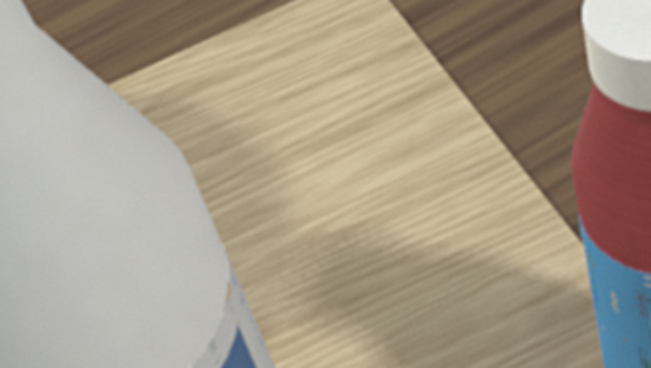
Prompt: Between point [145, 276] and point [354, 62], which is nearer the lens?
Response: point [145, 276]

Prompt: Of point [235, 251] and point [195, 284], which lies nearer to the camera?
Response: point [195, 284]

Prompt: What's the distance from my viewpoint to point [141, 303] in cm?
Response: 24.1 cm

